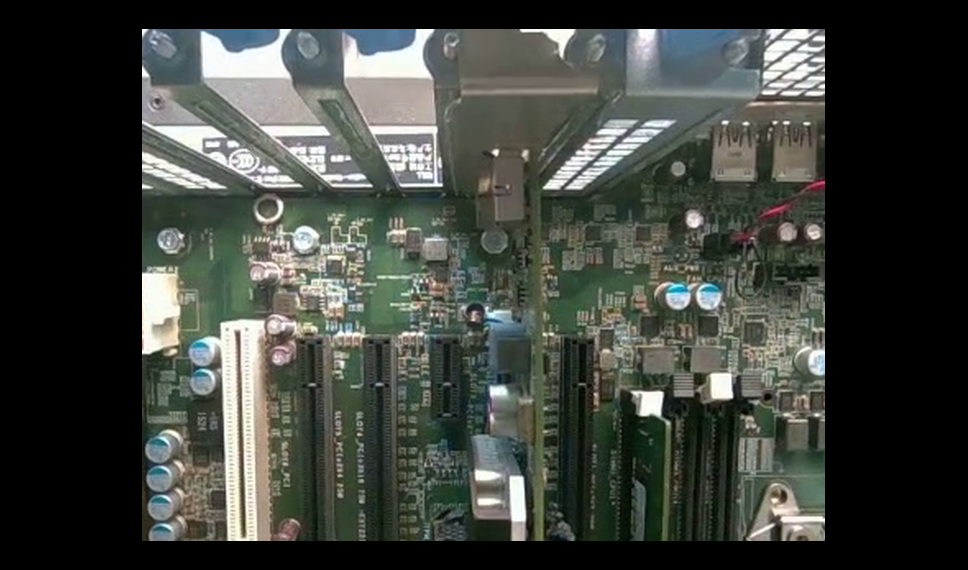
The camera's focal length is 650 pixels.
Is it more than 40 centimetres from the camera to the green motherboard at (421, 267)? no
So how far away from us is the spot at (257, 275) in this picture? 19.2 centimetres
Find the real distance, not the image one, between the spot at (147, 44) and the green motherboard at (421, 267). 11.9 centimetres
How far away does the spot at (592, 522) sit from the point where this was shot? 20.4 centimetres
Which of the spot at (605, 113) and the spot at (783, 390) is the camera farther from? the spot at (783, 390)
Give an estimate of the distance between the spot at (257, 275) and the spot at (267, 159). 5.3 centimetres
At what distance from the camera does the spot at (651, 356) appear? 20.2 centimetres
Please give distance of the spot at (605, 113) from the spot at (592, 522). 14.3 centimetres
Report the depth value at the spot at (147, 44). 9.1 centimetres
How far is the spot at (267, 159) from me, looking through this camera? 15.0 centimetres
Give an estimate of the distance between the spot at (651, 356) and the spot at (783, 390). 4.6 centimetres
